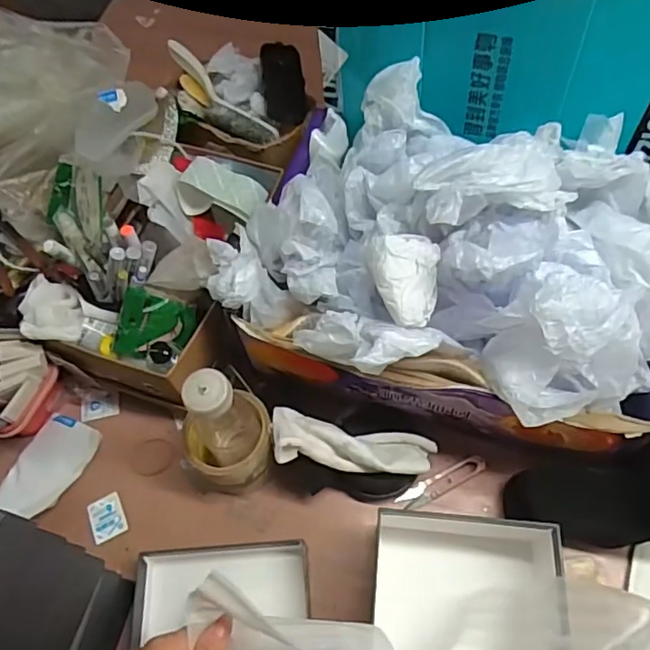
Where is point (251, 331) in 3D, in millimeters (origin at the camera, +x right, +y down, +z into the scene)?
(-70, 6, 535)

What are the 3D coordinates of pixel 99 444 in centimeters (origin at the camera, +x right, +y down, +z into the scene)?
(-25.8, 13.6, 64.0)

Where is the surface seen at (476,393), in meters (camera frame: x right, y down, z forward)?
(0.133, 0.060, 0.491)

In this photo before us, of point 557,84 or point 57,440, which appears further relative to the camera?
point 57,440

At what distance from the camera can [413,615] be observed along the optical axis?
522 mm

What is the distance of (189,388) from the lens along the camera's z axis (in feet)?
1.521

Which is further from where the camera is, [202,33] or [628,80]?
[202,33]

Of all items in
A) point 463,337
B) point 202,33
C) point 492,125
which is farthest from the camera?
point 202,33

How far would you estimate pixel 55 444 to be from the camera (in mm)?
637

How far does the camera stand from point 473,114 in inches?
23.45

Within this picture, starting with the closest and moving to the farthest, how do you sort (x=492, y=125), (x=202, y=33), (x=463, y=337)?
(x=463, y=337) → (x=492, y=125) → (x=202, y=33)

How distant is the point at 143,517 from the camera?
60.0 centimetres

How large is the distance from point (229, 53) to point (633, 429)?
0.636m

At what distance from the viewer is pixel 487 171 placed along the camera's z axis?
0.452m

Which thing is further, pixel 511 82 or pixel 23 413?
pixel 23 413

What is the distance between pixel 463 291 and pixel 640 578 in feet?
1.070

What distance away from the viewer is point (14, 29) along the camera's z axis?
2.240 ft

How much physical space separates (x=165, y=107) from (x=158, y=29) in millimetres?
432

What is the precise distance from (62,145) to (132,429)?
0.334m

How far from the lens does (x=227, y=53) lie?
0.726 metres

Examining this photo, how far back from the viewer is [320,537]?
573 mm

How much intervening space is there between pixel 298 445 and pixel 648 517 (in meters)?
0.330

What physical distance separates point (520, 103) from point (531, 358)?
0.268 m
